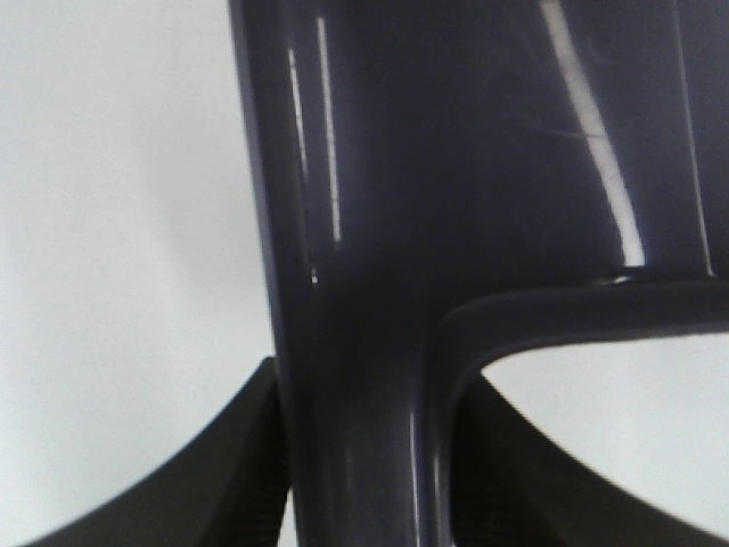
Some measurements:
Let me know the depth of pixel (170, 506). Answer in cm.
6.7 centimetres.
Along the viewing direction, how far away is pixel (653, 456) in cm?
19.4 centimetres.
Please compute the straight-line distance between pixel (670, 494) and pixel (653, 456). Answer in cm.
1.7 centimetres.
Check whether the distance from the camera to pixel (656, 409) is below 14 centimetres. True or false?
False.
